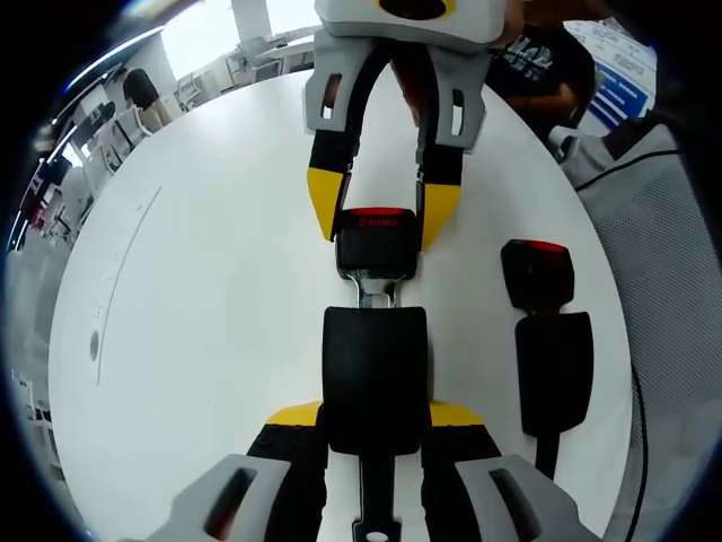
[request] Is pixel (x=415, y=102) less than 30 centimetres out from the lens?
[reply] yes
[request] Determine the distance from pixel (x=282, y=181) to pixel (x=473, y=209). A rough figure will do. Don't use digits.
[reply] seventeen centimetres
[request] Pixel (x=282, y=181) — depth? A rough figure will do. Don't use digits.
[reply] twenty centimetres
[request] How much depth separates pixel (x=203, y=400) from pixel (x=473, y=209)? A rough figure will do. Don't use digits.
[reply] five centimetres
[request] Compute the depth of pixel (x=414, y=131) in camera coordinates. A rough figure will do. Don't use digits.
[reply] twenty-two centimetres
